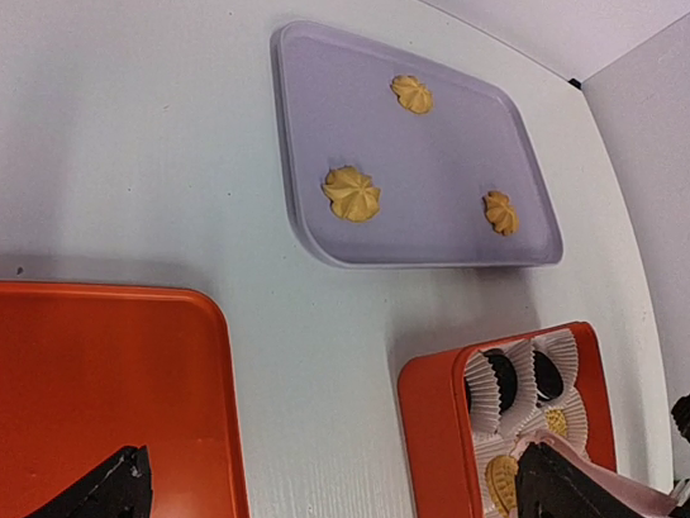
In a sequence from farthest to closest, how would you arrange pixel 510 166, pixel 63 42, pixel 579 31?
pixel 579 31
pixel 510 166
pixel 63 42

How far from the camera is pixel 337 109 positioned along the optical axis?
329 mm

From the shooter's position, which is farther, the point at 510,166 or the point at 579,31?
the point at 579,31

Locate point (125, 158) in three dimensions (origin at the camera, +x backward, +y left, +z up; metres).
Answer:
(-0.231, 0.131, 0.060)

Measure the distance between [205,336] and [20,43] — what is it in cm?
23.8

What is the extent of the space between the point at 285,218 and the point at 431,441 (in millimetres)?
169

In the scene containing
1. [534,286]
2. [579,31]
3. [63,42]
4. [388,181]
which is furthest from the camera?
[579,31]

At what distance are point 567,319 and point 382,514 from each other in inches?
11.24

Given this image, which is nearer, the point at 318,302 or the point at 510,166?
the point at 318,302

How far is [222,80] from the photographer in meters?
0.284

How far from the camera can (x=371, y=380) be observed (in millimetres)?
271

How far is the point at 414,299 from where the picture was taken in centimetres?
31.0

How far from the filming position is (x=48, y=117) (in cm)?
21.1

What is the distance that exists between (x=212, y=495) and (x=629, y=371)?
1.684ft

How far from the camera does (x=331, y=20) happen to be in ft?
1.204

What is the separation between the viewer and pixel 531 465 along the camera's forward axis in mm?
89

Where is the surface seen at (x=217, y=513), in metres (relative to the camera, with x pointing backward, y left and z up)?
(-0.194, 0.067, -0.135)

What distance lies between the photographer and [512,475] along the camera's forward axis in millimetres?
262

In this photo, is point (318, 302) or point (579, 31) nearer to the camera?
point (318, 302)

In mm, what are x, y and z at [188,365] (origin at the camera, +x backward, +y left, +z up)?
(-213, 83, -56)

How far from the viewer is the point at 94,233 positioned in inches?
8.27

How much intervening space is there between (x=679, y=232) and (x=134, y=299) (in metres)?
0.733

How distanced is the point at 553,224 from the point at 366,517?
352 mm
